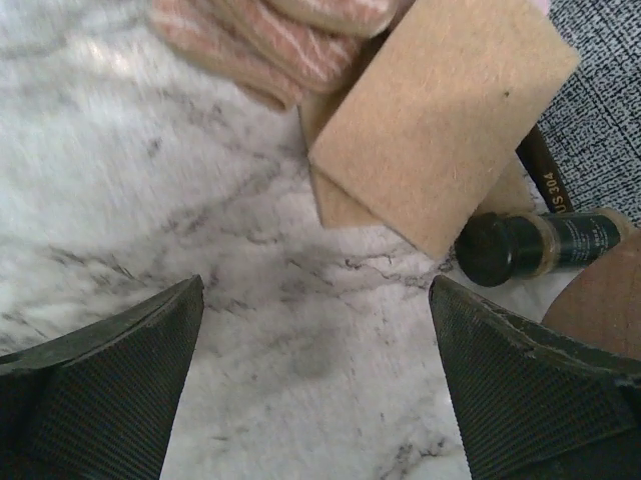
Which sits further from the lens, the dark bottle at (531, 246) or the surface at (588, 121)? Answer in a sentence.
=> That would be the surface at (588, 121).
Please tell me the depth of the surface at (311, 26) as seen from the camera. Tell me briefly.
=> Close to 22.2 cm.
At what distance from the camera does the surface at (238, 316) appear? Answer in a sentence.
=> It's roughly 18.9 cm from the lens.
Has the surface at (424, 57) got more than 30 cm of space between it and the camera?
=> no
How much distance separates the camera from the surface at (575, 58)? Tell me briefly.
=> Estimated at 22.1 cm.
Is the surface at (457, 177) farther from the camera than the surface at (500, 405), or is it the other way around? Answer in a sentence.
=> The surface at (457, 177), it's more distant.
